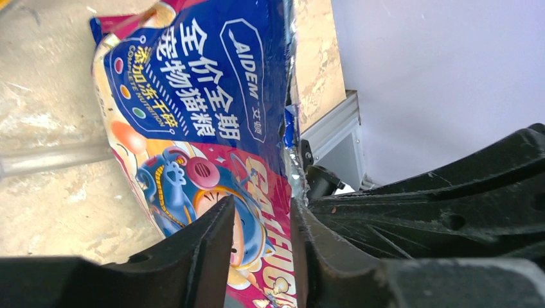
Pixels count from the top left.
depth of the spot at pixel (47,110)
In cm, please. It's roughly 31.1 centimetres from the lens.
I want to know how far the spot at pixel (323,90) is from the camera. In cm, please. Estimated at 61.6 centimetres.
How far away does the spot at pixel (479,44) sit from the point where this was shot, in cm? Its depth is about 45.1 centimetres.
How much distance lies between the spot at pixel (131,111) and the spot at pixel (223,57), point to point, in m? 0.118 metres or so.
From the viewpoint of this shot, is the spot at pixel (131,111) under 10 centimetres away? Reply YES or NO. NO
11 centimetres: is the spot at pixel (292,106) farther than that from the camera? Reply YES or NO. YES
